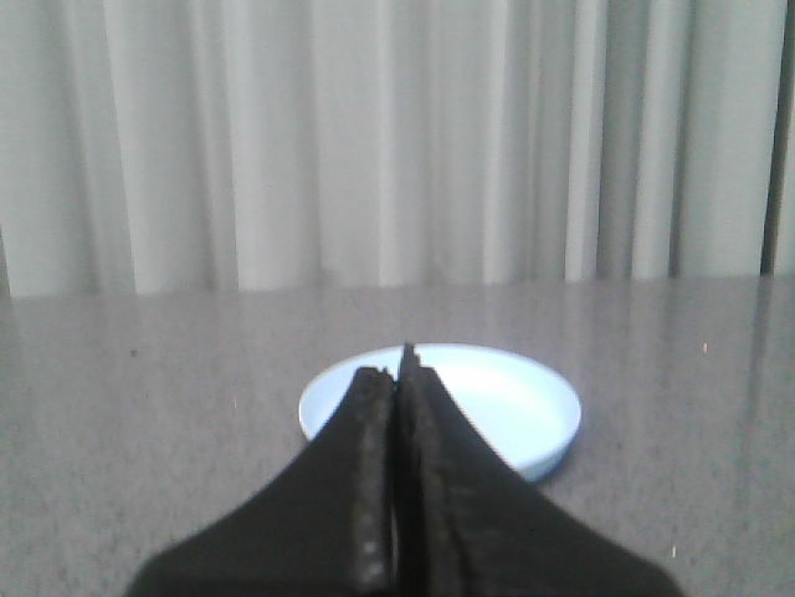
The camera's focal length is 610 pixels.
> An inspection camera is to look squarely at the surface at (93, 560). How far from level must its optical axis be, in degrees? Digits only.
90
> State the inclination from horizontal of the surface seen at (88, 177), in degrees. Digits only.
87
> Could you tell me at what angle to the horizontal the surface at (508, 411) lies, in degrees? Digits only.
4
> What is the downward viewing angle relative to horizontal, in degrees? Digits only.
16
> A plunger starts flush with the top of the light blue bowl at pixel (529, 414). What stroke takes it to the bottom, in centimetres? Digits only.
2.0
